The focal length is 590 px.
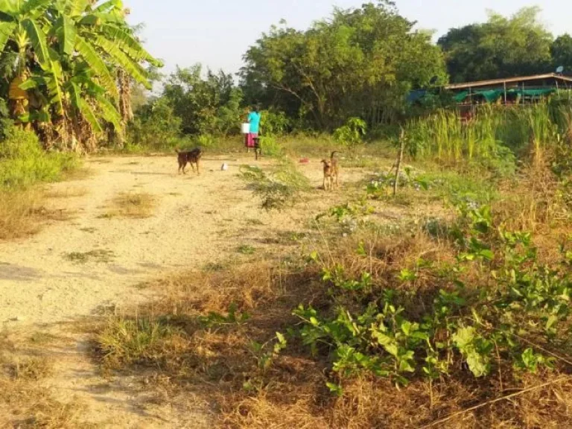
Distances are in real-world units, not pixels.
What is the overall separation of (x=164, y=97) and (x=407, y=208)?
1444 centimetres

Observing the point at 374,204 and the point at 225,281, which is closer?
the point at 225,281

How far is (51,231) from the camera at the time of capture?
6727mm

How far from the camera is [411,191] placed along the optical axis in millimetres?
8102

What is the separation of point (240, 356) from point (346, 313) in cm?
69

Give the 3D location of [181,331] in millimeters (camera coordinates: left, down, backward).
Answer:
(668, 744, -3771)

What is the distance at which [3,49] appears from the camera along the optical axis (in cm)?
1249

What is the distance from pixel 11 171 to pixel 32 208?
296 cm

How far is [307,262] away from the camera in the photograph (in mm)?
4566

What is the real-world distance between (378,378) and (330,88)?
61.7 ft

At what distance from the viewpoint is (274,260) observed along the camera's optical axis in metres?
5.21

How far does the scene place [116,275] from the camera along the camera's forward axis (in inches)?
201

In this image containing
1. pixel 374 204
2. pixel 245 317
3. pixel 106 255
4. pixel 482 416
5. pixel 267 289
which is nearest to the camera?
pixel 482 416

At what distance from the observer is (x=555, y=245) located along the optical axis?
4586 mm

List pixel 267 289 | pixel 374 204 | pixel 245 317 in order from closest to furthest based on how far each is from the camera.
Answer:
1. pixel 245 317
2. pixel 267 289
3. pixel 374 204

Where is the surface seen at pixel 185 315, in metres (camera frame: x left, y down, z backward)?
(0.67, 0.68, -3.98)

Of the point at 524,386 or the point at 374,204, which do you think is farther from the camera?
the point at 374,204

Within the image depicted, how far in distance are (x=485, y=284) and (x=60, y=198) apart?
709cm

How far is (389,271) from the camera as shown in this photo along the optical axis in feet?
12.7

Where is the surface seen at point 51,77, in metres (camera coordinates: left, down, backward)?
(5.13, -3.00, -12.91)

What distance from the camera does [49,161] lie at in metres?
11.6

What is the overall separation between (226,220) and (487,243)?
356 cm

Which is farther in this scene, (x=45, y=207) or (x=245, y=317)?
(x=45, y=207)
